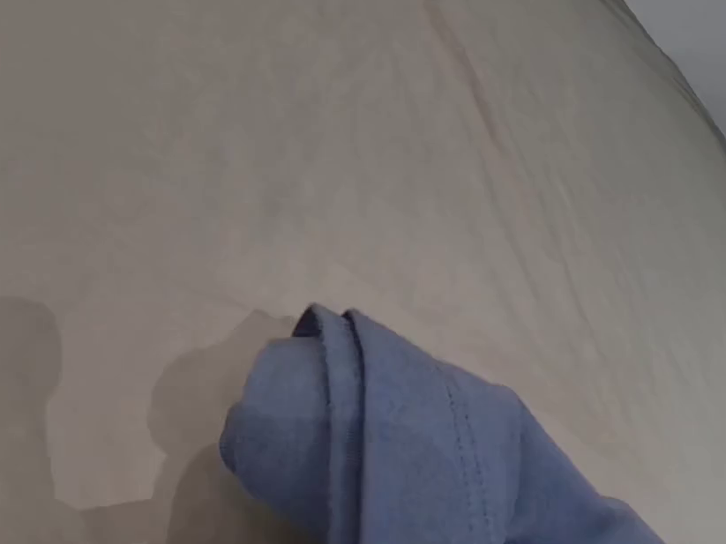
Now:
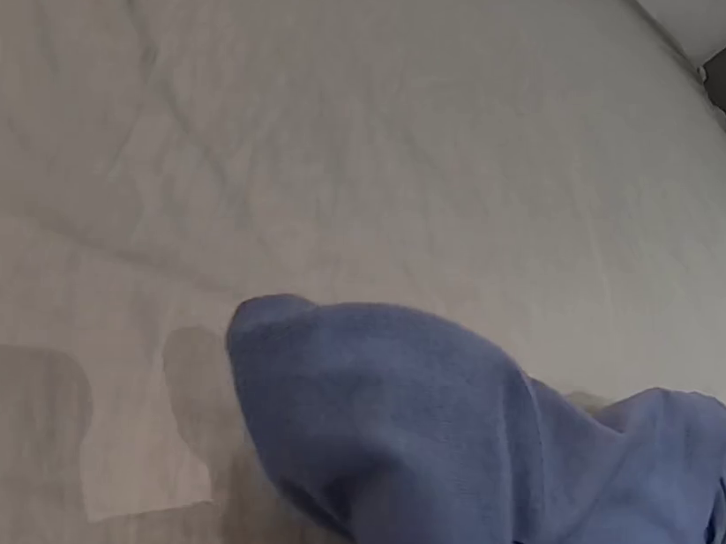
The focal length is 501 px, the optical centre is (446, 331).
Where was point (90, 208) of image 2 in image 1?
[564, 409]
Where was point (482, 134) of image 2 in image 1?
[688, 341]
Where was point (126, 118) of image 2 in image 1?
[564, 337]
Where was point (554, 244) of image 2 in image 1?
[719, 427]
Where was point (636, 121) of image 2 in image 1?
out of view
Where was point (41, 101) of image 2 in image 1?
[522, 313]
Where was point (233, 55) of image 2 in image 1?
[592, 281]
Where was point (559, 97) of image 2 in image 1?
[713, 293]
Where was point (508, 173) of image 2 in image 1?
[700, 372]
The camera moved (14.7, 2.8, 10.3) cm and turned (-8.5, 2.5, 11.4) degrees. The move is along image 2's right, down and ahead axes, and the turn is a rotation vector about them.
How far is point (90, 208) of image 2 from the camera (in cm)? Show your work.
Same point in image 1: (564, 409)
Lens distortion: too large to triangulate
Depth ≈ 11.7 cm
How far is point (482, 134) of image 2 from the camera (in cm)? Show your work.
Same point in image 1: (688, 341)
Lens distortion: too large to triangulate
Depth ≈ 26.5 cm
